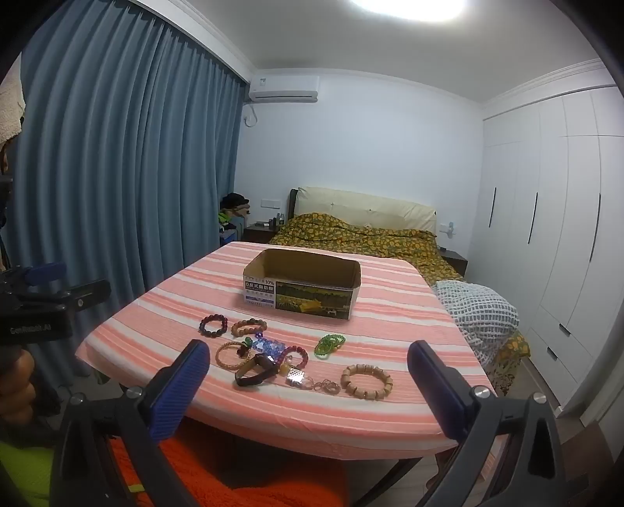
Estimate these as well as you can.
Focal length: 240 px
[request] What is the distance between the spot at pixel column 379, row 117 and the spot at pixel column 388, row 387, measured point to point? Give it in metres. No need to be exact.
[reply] 2.86 metres
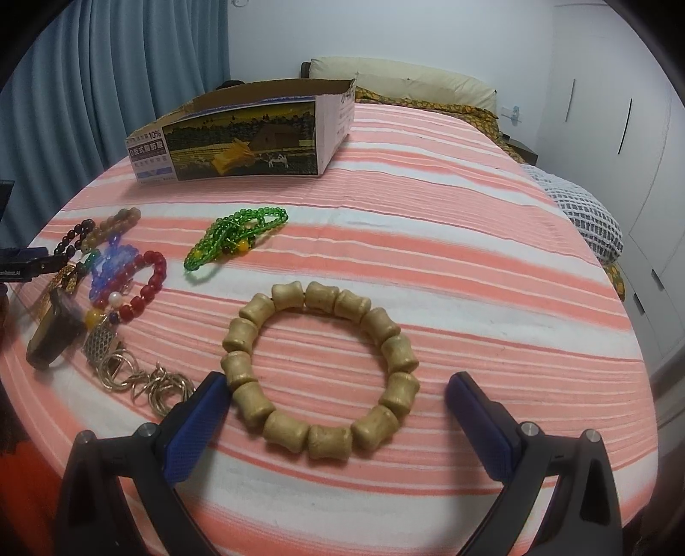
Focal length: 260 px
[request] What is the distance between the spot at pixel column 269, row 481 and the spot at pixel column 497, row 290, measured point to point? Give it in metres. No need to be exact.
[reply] 0.16 metres
